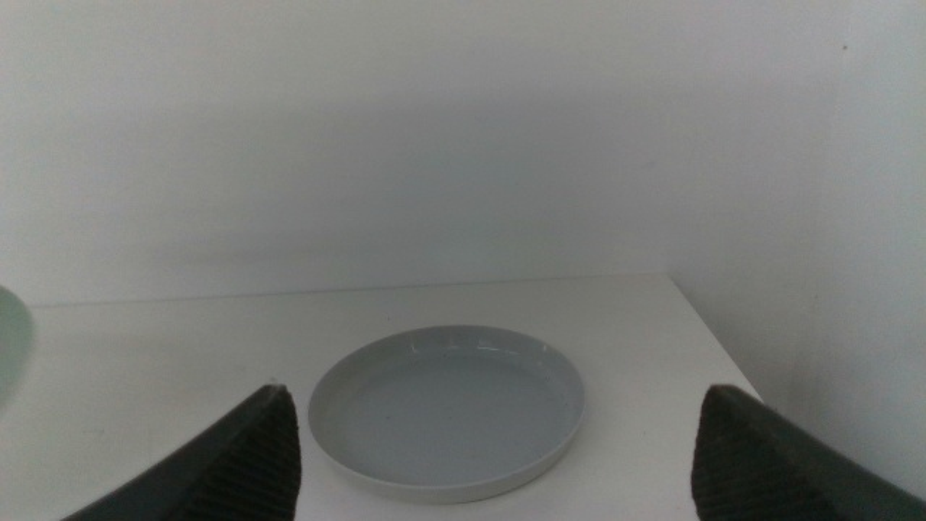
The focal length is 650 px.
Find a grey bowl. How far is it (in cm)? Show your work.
Location: (450, 410)
Edges: (308, 414), (583, 414)
Size in the image = 583 - 308 = 275 px
Actual size: about 18.0 cm
Distance from the camera = focal length * actual size / size in the image = 650 * 18.0 / 275 = 42.5 cm
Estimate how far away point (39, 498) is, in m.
0.392
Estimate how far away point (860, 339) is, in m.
0.578
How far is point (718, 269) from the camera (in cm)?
67.1
